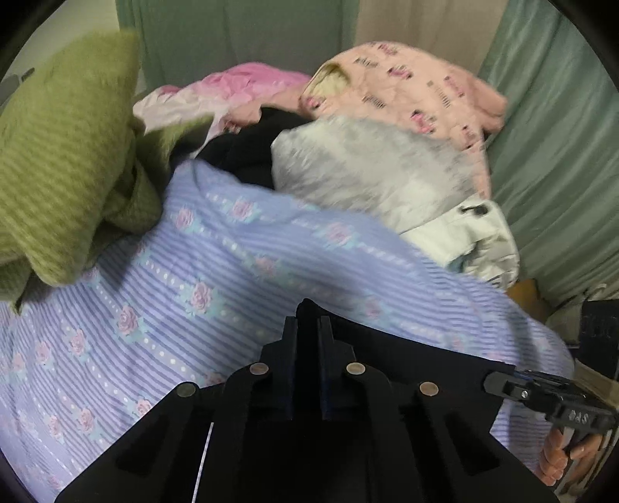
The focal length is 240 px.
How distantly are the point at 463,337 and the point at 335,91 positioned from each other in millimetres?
500

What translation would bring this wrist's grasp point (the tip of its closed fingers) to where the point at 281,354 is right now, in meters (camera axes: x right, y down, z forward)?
(-0.010, 0.003, -0.037)

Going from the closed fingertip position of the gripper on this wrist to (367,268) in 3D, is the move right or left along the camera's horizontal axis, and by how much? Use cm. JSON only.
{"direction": "right", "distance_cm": 4.8}

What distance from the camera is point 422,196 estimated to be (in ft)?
0.814

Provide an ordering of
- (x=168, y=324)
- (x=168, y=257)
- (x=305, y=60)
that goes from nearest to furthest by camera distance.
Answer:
(x=168, y=324) < (x=168, y=257) < (x=305, y=60)

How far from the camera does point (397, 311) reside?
17.0cm

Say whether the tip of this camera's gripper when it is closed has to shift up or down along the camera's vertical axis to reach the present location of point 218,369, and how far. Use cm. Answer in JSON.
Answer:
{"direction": "down", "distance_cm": 3.4}

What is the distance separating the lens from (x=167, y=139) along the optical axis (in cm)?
17.0

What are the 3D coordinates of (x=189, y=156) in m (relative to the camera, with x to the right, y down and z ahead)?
(-0.124, -0.113, 0.213)

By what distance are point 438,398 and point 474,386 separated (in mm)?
117

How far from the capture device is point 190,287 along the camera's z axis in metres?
0.156

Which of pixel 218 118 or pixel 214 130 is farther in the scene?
pixel 218 118

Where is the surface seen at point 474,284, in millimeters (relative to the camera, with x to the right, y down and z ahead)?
(203, 26, 232)

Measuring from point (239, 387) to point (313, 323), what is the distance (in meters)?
0.068

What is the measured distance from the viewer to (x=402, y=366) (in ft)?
0.432

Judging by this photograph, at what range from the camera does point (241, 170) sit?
0.982ft

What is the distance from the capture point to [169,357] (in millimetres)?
133

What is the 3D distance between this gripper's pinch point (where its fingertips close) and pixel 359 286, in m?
0.060

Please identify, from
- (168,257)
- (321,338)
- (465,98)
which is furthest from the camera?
(465,98)

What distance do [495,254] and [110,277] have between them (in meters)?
0.540

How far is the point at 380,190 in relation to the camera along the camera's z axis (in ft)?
0.798

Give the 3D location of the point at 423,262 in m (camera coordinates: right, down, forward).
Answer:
(0.117, -0.001, 0.217)

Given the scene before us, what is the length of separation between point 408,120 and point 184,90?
0.786 m

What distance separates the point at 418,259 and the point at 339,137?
0.153 meters

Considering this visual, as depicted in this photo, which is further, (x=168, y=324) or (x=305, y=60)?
(x=305, y=60)

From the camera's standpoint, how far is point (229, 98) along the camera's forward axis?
60.6 centimetres

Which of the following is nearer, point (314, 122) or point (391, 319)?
point (391, 319)
